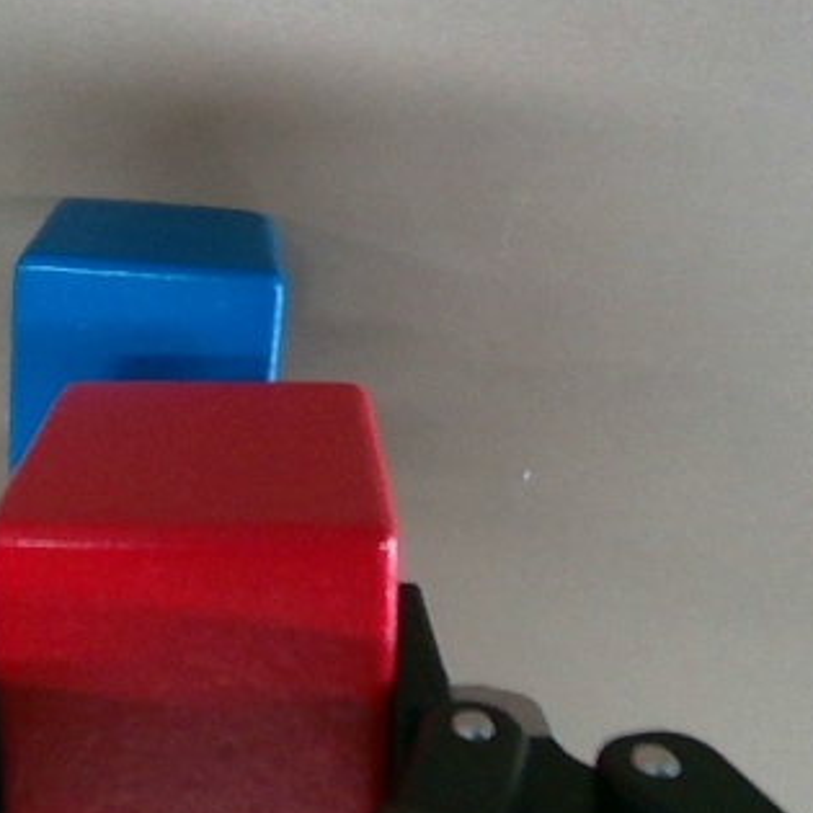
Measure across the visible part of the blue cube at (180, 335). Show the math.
True size ~ 5.0 cm
Edges: (11, 335), (282, 335)
Apparent size = 282 - 11 = 271 px
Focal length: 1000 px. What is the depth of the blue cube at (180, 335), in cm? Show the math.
Depth = focal length * true size / apparent size = 1000 * 5.0 / 271 = 18.5 cm
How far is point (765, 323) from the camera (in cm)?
24.3
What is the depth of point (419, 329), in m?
0.238
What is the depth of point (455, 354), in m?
0.241
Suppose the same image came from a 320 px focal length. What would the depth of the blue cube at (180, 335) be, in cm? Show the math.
Depth = focal length * true size / apparent size = 320 * 5.0 / 271 = 5.9 cm
